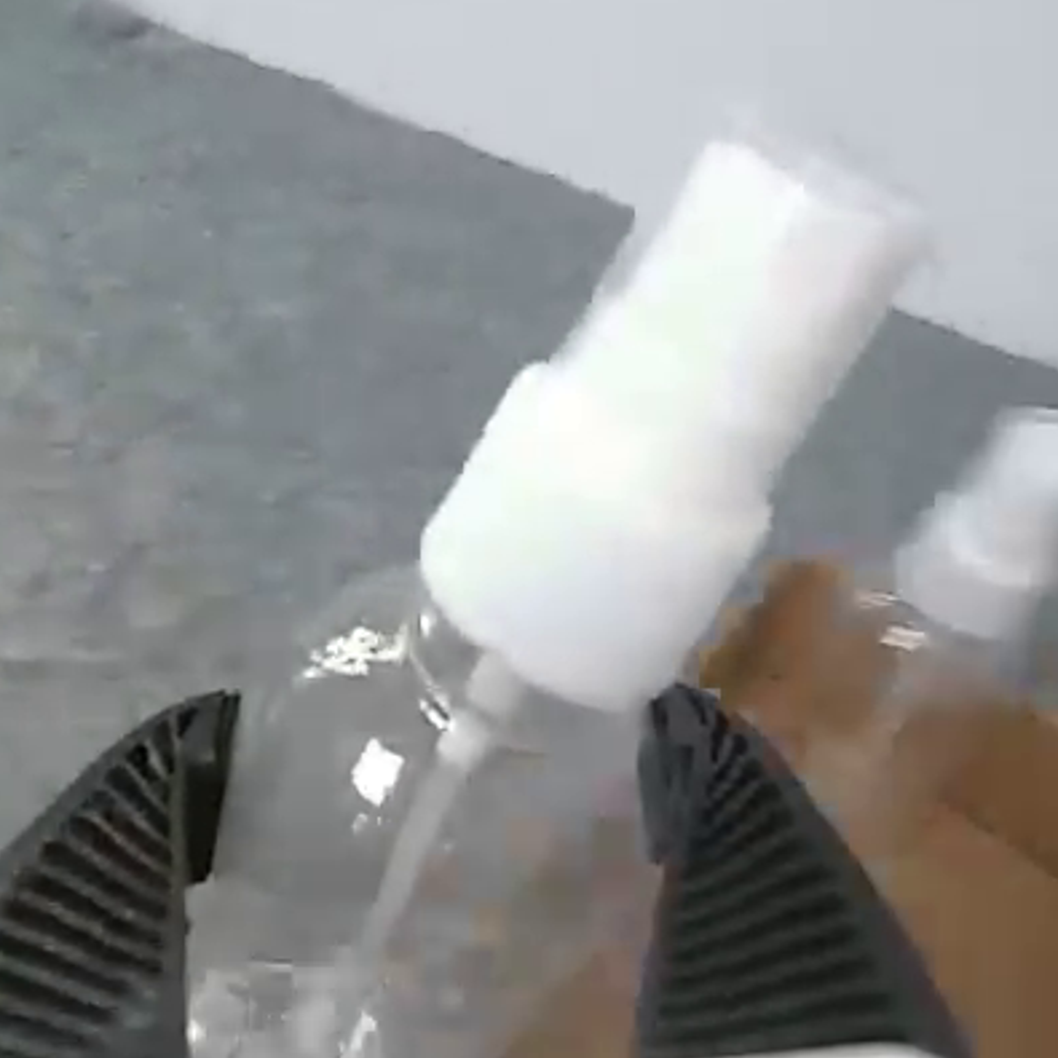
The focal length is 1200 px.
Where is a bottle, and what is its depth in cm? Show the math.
Pixel: (984, 555)
Edges: (862, 587), (1015, 660)
Size in pixels = √((1015 − 862)² + (660 − 587)²) = 170 px
Actual size ≈ 3.7 cm
Depth = focal length × actual size / size in pixels = 1200 × 3.7 / 170 = 26.1 cm
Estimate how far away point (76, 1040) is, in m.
0.081
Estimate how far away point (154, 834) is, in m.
0.101
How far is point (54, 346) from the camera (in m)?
0.440
